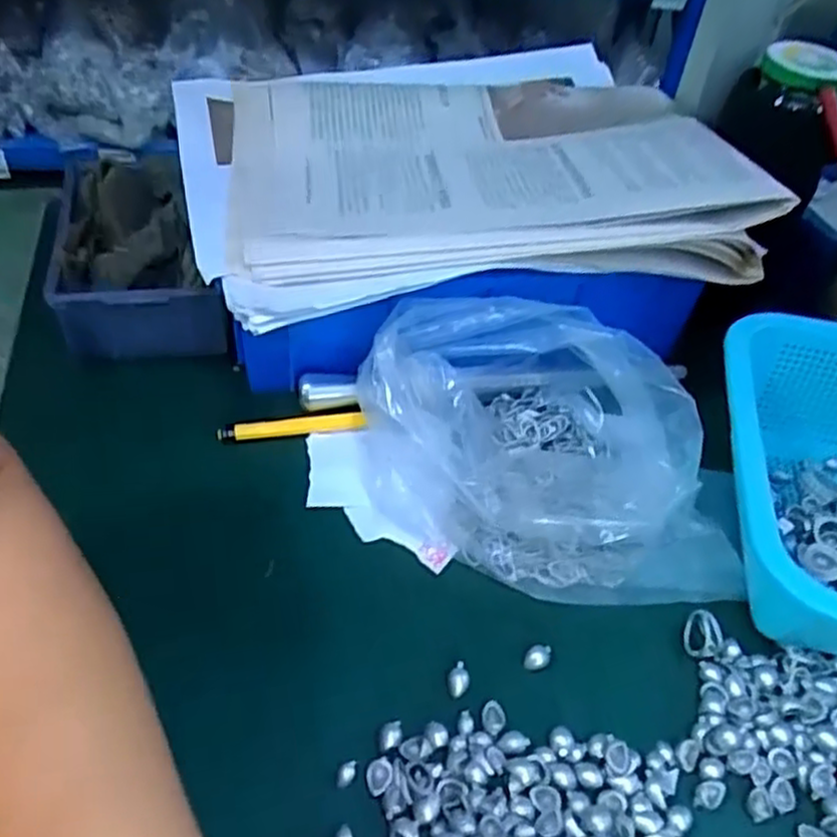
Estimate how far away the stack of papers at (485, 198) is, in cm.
43.7
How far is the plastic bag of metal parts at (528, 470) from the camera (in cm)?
37.7
